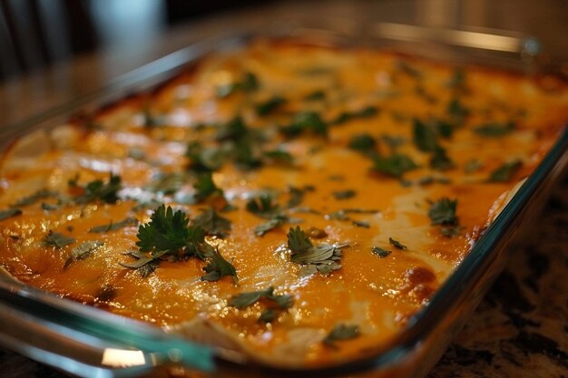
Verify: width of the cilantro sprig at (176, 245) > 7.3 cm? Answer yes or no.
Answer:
No
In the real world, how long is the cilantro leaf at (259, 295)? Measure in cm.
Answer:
2.7 cm
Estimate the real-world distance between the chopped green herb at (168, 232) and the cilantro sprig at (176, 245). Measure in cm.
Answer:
0.7 cm
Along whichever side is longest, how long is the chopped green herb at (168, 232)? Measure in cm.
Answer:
3.0 cm
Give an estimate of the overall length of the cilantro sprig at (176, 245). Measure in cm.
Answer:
4.7 cm
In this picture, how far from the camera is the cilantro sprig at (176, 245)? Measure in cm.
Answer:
41.1 cm
